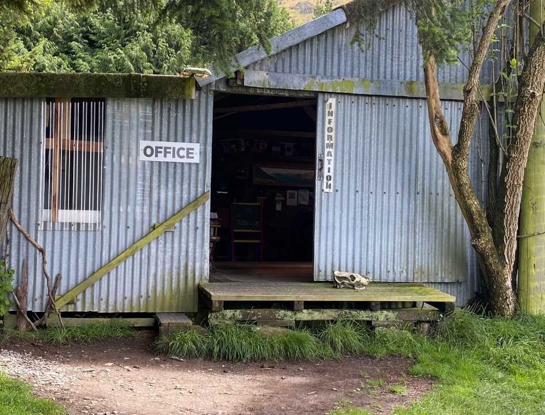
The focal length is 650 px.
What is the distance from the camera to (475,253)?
30.0 ft

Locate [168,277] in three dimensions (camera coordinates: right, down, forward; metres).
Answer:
(-1.31, 0.88, 8.19)

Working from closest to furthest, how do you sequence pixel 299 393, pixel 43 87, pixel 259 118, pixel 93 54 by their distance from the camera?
pixel 299 393, pixel 43 87, pixel 259 118, pixel 93 54

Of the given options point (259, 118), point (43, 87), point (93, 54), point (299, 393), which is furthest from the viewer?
point (93, 54)

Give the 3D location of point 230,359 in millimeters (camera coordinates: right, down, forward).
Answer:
(-466, 1671, 7113)

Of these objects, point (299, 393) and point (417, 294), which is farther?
point (417, 294)

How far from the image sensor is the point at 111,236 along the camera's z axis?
802 cm

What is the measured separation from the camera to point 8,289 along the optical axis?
7.51 metres

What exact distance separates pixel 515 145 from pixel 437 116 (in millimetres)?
1103

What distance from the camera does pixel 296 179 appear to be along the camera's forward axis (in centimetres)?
1361

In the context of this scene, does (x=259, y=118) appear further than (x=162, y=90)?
Yes

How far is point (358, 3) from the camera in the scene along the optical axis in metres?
8.52

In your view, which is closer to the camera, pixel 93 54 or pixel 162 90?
pixel 162 90

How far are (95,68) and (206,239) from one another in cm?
1103

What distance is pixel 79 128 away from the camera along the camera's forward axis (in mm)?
7949

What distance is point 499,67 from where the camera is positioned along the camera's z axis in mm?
9117

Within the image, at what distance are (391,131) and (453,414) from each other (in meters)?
4.37

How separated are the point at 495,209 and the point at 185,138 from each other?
4.23 meters

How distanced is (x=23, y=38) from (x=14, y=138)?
435 inches

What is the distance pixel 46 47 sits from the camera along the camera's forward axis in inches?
682

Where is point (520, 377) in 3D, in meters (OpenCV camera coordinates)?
(2.58, 1.78, 6.74)

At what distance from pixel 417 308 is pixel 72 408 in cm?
444

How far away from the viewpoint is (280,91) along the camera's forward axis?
8.43 meters
